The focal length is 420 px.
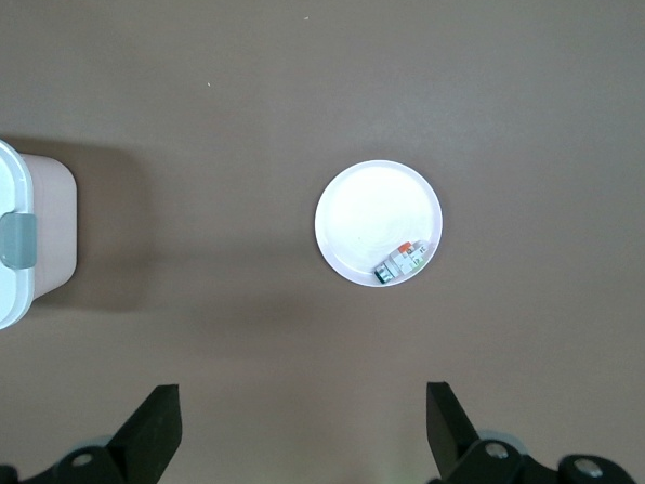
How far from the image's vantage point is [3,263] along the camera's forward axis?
1.621 feet

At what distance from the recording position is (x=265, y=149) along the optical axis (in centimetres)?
61.7

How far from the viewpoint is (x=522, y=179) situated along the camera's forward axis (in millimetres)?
603

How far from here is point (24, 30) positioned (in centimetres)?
61.0

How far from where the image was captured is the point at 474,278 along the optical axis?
2.060 ft

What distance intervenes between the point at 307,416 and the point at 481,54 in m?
0.606

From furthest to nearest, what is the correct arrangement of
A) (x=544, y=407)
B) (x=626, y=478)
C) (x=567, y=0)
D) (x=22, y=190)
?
(x=544, y=407), (x=567, y=0), (x=22, y=190), (x=626, y=478)

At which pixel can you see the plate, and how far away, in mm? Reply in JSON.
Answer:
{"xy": [362, 210], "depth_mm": 619}

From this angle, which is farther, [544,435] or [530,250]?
[544,435]

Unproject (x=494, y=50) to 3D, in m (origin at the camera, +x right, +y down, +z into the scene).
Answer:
(0.242, -0.270, 0.580)

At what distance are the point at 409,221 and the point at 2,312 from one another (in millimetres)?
537

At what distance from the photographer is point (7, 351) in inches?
26.96

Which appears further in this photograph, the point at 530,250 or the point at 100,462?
the point at 530,250

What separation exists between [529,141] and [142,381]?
70.3 centimetres

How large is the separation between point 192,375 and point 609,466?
66.2cm

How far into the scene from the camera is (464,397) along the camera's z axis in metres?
0.656

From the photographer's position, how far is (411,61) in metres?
0.588

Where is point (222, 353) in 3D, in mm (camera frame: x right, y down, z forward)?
(-158, 176, 666)
